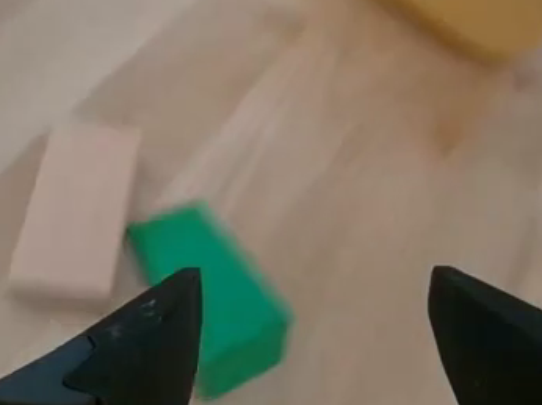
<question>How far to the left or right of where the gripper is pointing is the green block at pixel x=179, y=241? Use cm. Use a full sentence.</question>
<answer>The lateral offset of the green block at pixel x=179, y=241 from the gripper fingertips is 3.9 cm left.</answer>
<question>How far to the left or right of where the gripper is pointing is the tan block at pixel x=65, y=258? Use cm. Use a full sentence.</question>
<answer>The lateral offset of the tan block at pixel x=65, y=258 from the gripper fingertips is 6.9 cm left.</answer>
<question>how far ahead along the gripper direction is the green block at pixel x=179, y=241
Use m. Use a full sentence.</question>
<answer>For the fingertips to be even with the green block at pixel x=179, y=241, the arm must advance 0.056 m.</answer>
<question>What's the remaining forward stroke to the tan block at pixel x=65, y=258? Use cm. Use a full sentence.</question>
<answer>In the pointing direction, the distance still to close between the jaws and the tan block at pixel x=65, y=258 is 3.8 cm.</answer>
